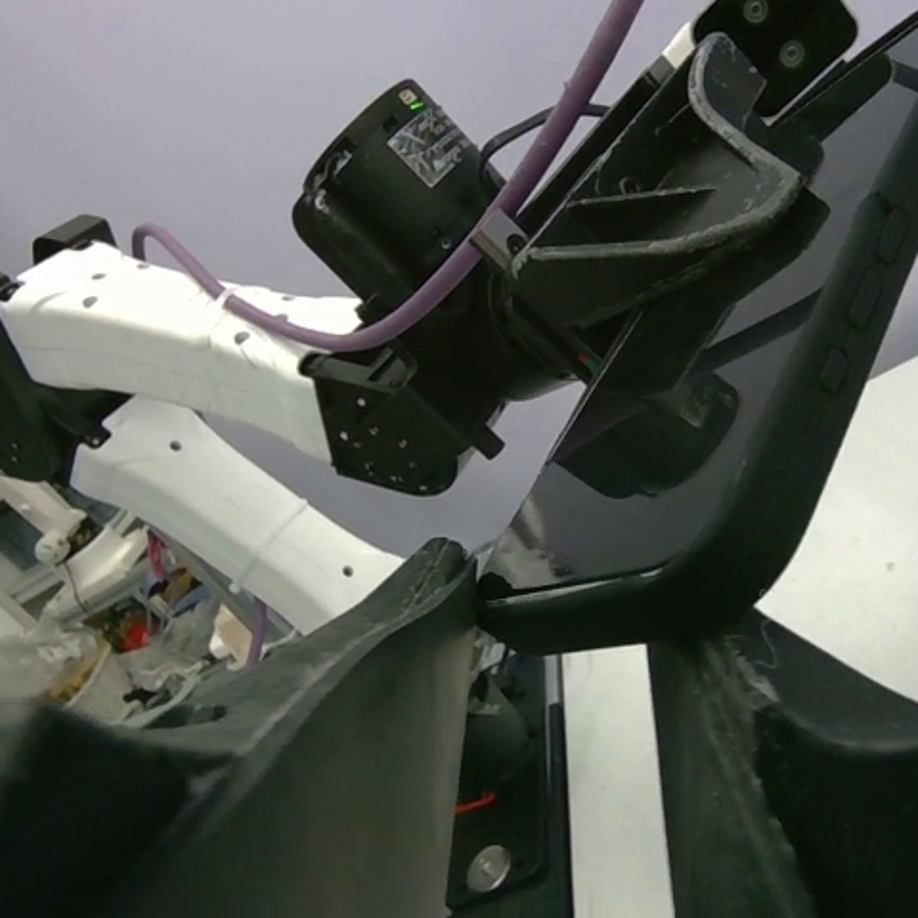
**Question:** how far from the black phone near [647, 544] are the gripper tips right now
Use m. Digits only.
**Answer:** 0.043

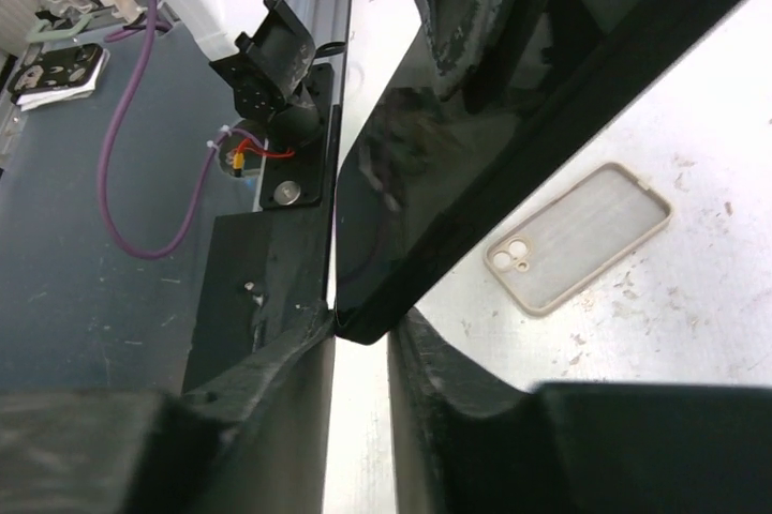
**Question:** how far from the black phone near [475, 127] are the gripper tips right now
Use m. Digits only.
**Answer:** 0.075

